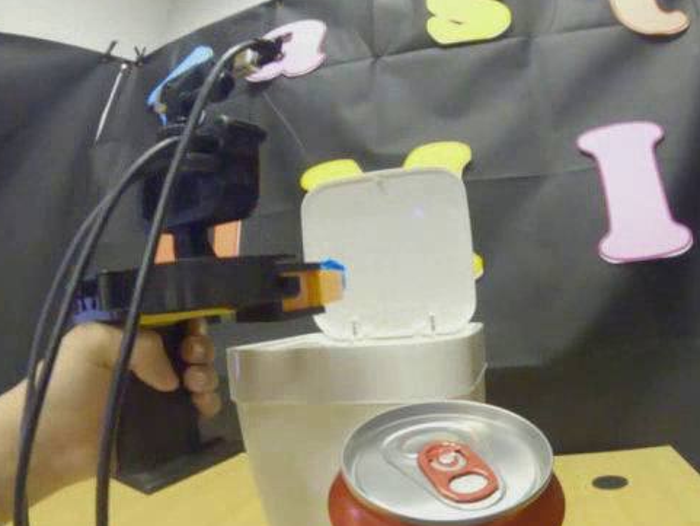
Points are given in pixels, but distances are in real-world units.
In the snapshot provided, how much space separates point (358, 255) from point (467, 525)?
0.435 meters

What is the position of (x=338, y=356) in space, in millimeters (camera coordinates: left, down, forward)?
(9, 74, 321)

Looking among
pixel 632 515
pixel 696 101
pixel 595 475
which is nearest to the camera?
pixel 632 515

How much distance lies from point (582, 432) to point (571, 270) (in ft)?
1.050

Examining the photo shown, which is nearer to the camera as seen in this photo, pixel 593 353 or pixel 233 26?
pixel 593 353

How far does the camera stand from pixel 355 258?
1.679ft

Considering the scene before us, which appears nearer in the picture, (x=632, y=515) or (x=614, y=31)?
(x=632, y=515)

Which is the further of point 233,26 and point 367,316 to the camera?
point 233,26

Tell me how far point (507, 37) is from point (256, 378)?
0.907m

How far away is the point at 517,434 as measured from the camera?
107 millimetres

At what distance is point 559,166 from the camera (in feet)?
2.455

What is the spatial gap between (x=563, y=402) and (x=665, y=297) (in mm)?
269

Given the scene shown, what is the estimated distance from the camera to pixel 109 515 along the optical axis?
563mm

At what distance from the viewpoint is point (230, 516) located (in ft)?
1.841

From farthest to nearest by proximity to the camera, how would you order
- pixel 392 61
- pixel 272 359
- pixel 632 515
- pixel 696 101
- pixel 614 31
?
pixel 392 61
pixel 614 31
pixel 696 101
pixel 632 515
pixel 272 359

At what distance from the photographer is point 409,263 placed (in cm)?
48.9

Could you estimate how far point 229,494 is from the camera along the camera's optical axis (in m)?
0.650

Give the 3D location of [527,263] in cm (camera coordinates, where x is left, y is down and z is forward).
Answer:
(-29.7, -0.5, 74.2)

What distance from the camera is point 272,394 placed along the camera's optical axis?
34.0 centimetres

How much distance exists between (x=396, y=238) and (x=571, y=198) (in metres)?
0.408

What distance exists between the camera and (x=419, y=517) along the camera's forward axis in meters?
0.085

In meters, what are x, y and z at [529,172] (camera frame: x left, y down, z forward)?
(-0.308, -0.192, 0.772)

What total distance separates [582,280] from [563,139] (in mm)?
302
